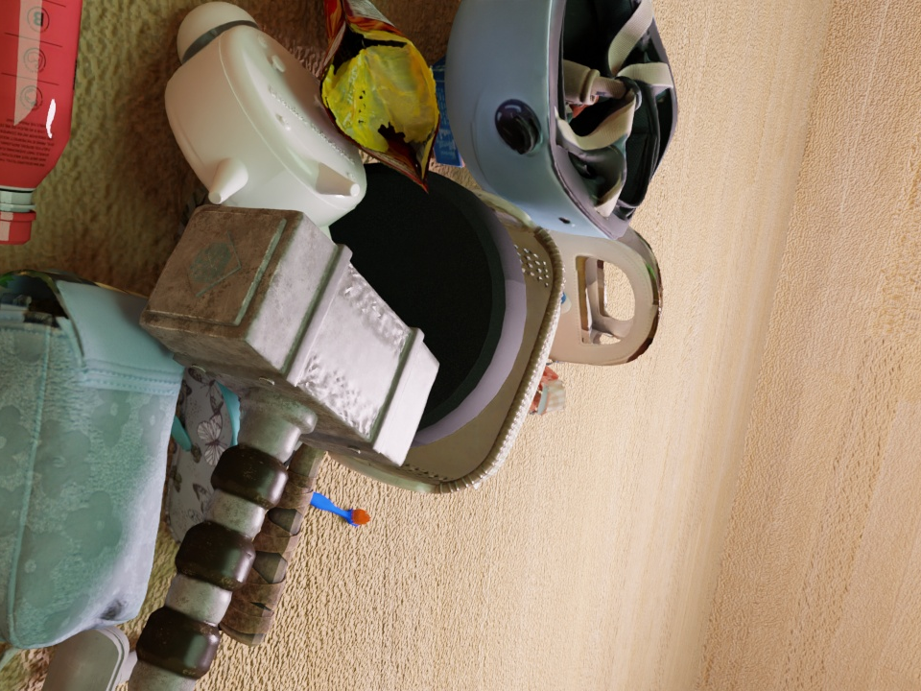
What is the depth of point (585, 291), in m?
0.87
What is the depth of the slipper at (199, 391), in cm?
57.2
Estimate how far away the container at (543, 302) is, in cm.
75.7
